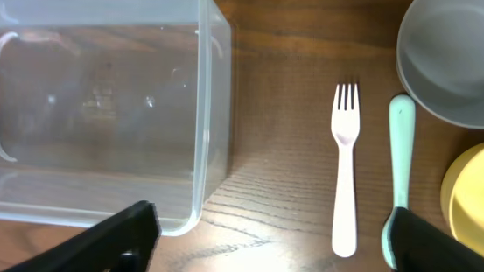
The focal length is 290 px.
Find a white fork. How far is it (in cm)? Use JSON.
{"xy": [345, 121], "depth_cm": 26.4}
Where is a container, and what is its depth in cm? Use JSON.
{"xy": [111, 36], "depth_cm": 30.1}
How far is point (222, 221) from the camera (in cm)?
28.8
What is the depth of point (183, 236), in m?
0.29
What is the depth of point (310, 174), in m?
0.27
